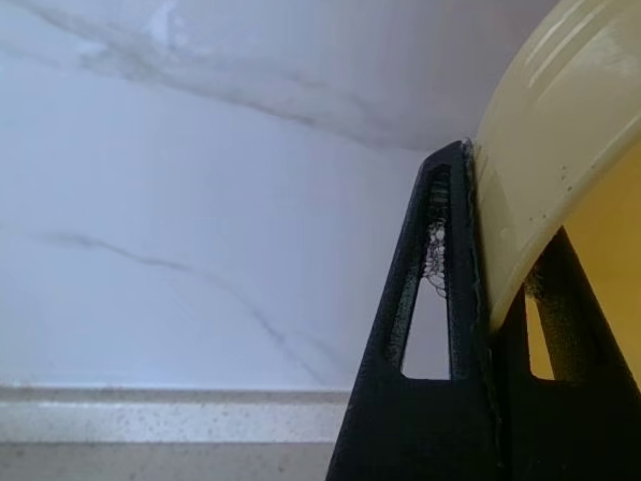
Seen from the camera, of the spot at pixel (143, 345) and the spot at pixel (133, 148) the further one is the spot at pixel (143, 345).
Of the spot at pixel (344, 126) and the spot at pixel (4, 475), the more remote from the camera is the spot at pixel (4, 475).
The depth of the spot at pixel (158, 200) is forty-three centimetres.
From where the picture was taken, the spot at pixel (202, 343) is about fifty centimetres away.
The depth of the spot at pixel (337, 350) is fifty centimetres.
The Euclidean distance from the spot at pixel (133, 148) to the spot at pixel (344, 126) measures twelve centimetres.
